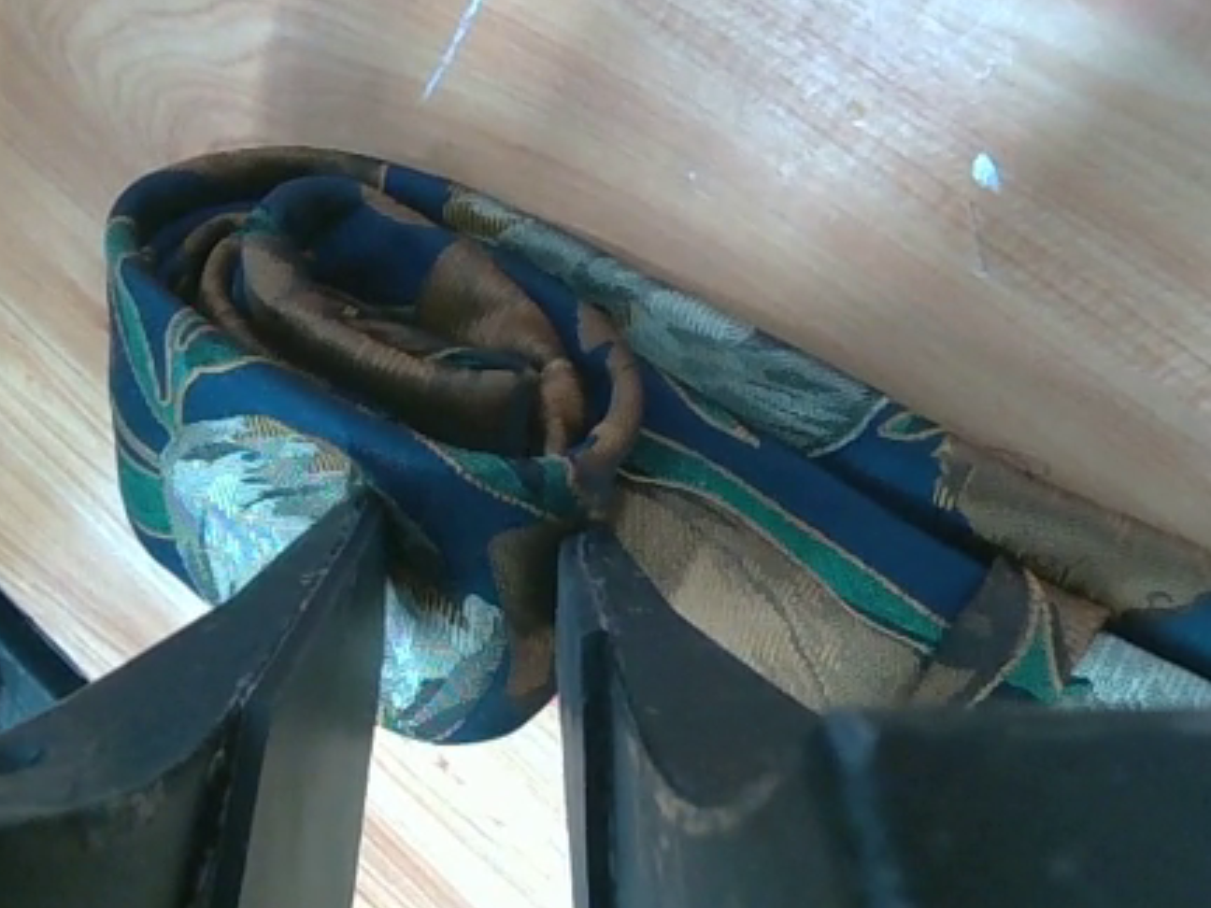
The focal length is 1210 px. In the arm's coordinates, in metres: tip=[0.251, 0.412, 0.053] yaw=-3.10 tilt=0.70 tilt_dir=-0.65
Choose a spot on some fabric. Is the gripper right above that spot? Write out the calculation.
Fabric: pixel (382, 337)
Spot straight below the gripper: (467, 530)
Gap right in the image: about -0.013 m
Gap up in the image: about 0.022 m
Image right, in the arm's axes = (cos(yaw), sin(yaw)) = (cos(-3.10), sin(-3.10)) = (-0.999, -0.042)
Image up, in the arm's axes = (-sin(yaw), cos(yaw)) = (0.042, -0.999)
Move = gap right * image right + gap up * image up = -0.013 * (-0.999, -0.042) + 0.022 * (0.042, -0.999) = (0.014, -0.021) m
Goal = tip + move = (0.251, 0.412) + (0.014, -0.021) = (0.265, 0.391) m
Distance to move = sqrt(0.014^2 + (-0.021)^2) = 0.025 m
Lined up (within 0.02 m)? 0.025 >= 0.02, so no
